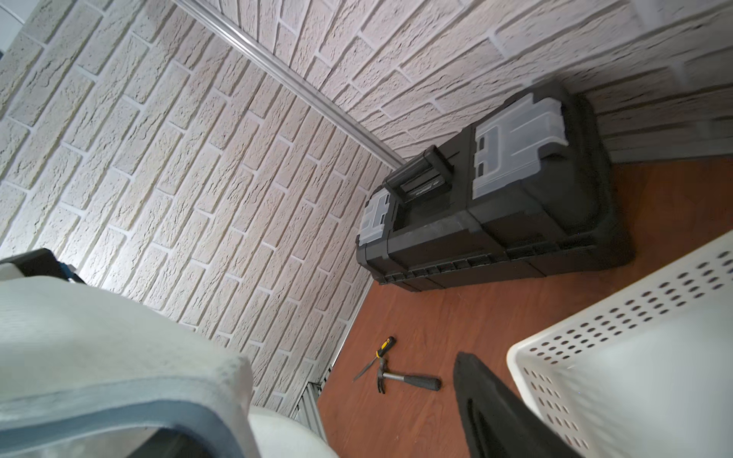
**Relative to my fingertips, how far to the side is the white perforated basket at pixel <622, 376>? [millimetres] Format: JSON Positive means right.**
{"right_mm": 291}

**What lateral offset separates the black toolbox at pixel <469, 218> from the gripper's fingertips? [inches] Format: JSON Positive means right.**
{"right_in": 6}

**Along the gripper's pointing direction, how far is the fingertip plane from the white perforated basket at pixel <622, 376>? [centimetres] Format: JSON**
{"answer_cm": 12}

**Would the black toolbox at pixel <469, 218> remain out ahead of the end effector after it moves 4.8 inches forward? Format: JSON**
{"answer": true}

